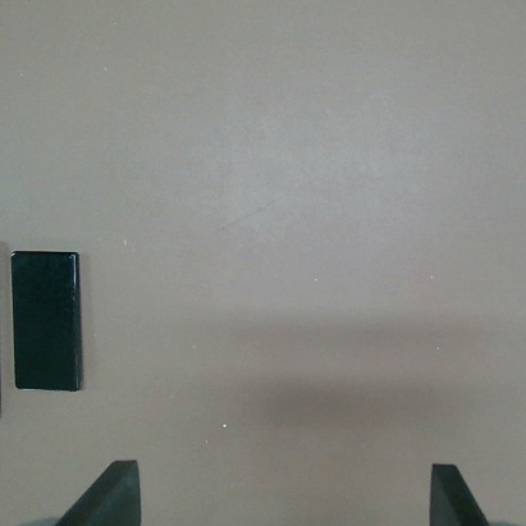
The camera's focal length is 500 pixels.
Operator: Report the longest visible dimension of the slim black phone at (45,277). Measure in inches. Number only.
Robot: 6.1
